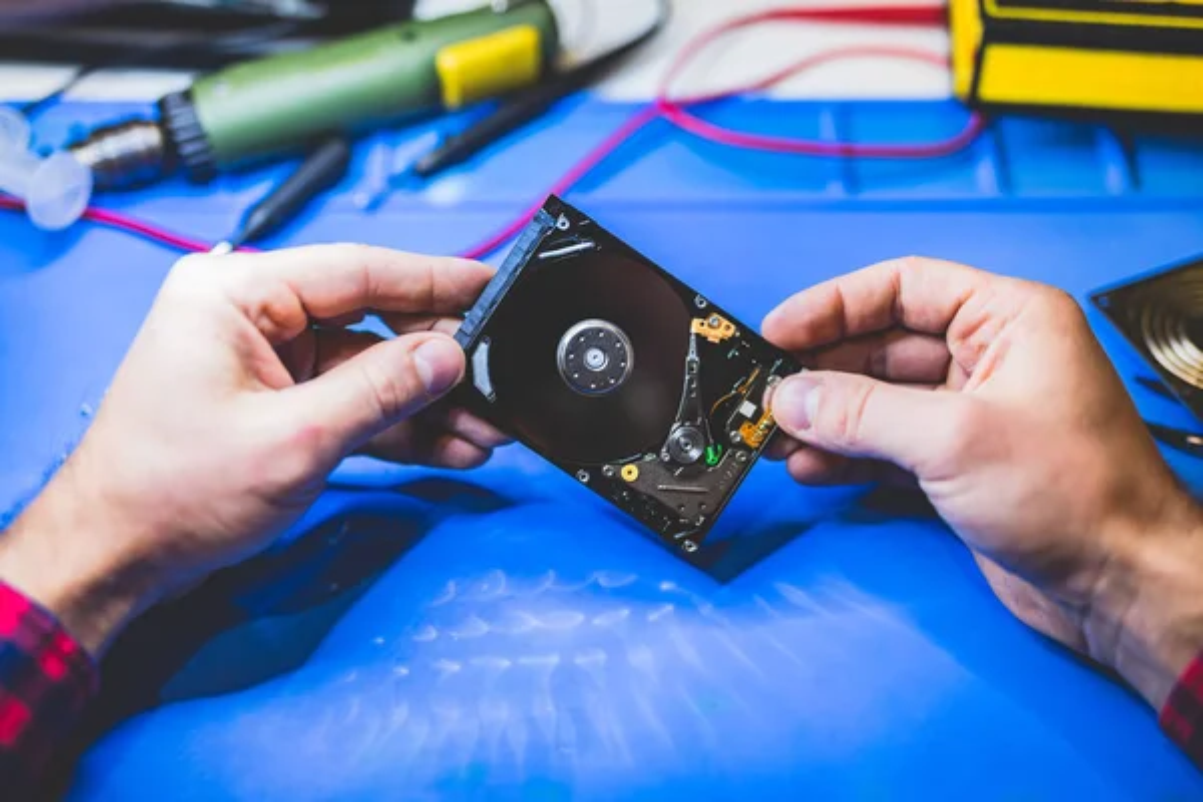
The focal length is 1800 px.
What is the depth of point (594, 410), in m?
0.60
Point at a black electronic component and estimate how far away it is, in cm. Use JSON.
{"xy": [622, 375], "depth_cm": 59.9}
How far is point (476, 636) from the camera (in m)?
0.60
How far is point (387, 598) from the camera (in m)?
0.60
